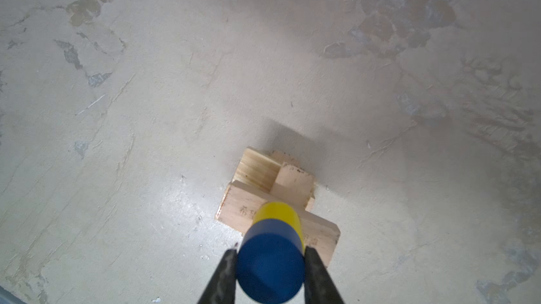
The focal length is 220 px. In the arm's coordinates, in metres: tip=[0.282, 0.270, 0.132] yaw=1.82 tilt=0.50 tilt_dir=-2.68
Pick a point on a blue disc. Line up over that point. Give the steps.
Blue disc: pixel (270, 271)
Where the gripper would land: (267, 265)
Offset right in the picture ≈ 0.001 m
Offset up in the picture ≈ -0.001 m
Picture right, in the arm's axes = (cos(yaw), sin(yaw)) = (cos(1.82), sin(1.82)) = (-0.247, 0.969)
Picture up, in the arm's axes = (-sin(yaw), cos(yaw)) = (-0.969, -0.247)
Move = offset right * picture right + offset up * picture up = 0.001 * (-0.247, 0.969) + (-0.001) * (-0.969, -0.247) = (0.001, 0.001) m
Goal = tip + move = (0.282, 0.270) + (0.001, 0.001) = (0.283, 0.271) m
Length of the move = sqrt(0.001^2 + 0.001^2) = 0.001 m
Lined up already (within 0.02 m)? 0.001 < 0.02, so yes
